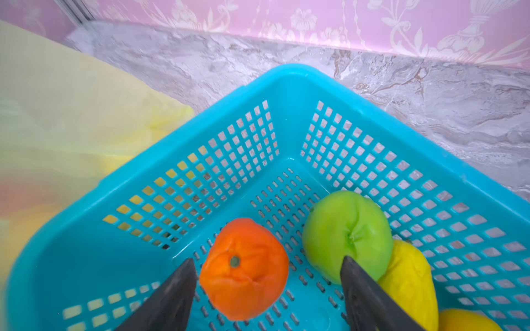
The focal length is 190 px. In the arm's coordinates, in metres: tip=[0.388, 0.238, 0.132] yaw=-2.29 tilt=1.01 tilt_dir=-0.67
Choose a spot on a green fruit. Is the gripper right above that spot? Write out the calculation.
Green fruit: at (346, 228)
Going straight down, the gripper lands at: (270, 272)
Gap right in the picture ≈ 0.061 m
Gap up in the picture ≈ 0.027 m
Picture right, in the arm's axes = (cos(yaw), sin(yaw)) = (cos(-2.29), sin(-2.29)) = (-0.659, -0.752)
Picture up, in the arm's axes = (-sin(yaw), cos(yaw)) = (0.752, -0.659)
Move = gap right × picture right + gap up × picture up = 0.061 × (-0.659, -0.752) + 0.027 × (0.752, -0.659) = (-0.020, -0.064) m
New position = tip + move = (0.388, 0.238) + (-0.020, -0.064) = (0.368, 0.174) m
Distance to move = √((-0.020)² + (-0.064)²) = 0.067 m
Lined up (within 0.02 m)? 0.067 ≥ 0.02, so no
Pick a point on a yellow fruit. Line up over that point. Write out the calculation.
Yellow fruit: at (405, 280)
Going straight down, the gripper lands at: (270, 272)
Gap right in the picture ≈ 0.103 m
Gap up in the picture ≈ -0.007 m
Picture right, in the arm's axes = (cos(yaw), sin(yaw)) = (cos(-2.29), sin(-2.29)) = (-0.659, -0.752)
Picture up, in the arm's axes = (-sin(yaw), cos(yaw)) = (0.752, -0.659)
Move = gap right × picture right + gap up × picture up = 0.103 × (-0.659, -0.752) + (-0.007) × (0.752, -0.659) = (-0.073, -0.073) m
New position = tip + move = (0.388, 0.238) + (-0.073, -0.073) = (0.315, 0.165) m
Distance to move = √((-0.073)² + (-0.073)²) = 0.103 m
Lined up before the move (within 0.02 m)? 0.103 ≥ 0.02, so no
